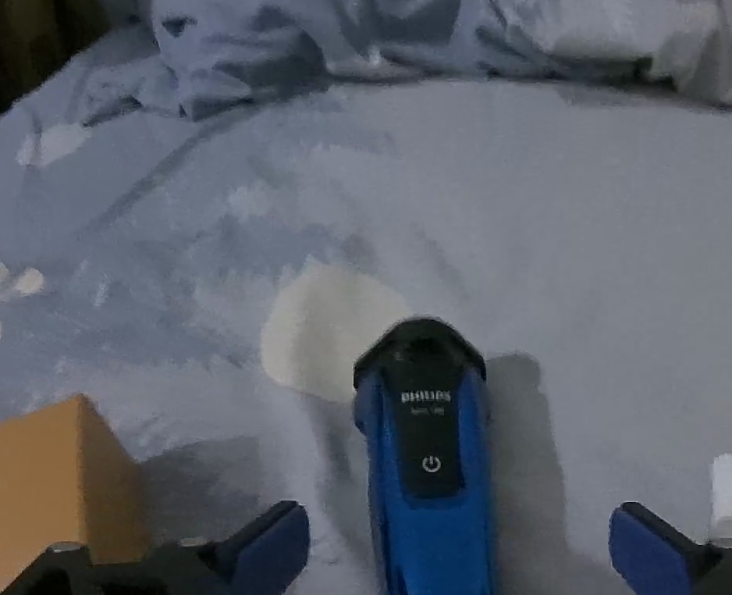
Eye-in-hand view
How far would I have to move to get from point (278, 554) to point (538, 315) in a straight line? Use cm.
Answer: 18.9
So how far away from us is point (538, 315) in this picture? Use cm.
Answer: 27.0
What's the 3D distance point (543, 26) to point (459, 350)? Use cm.
Answer: 38.1
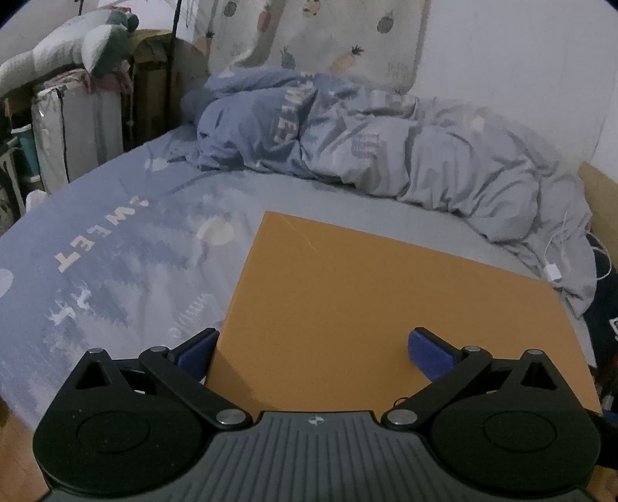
How far would I have to move to get from point (554, 192) to point (371, 55) in a straight line? Use cm.
Answer: 91.7
So how far away from us is point (393, 36) in this picture? Use cm.
Answer: 90.5
What's the 3D distance point (322, 236) to point (172, 184)? Use cm.
Answer: 62.0
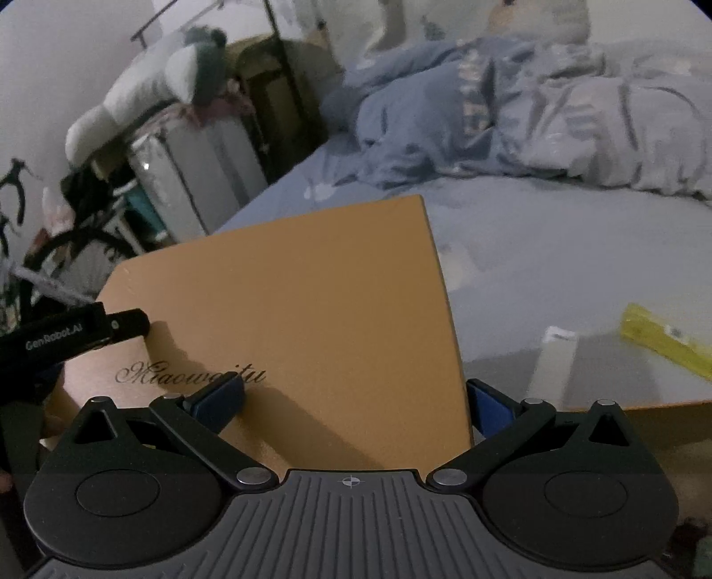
How far would I have to move to get from point (212, 254) to point (373, 377) in a straight line? Use cm.
Answer: 13.6
So how far away from us is point (372, 267) in this picture? Use cm.
Answer: 16.2
What's the 3D distance point (216, 212) to point (475, 457)? Use cm.
Answer: 114.2
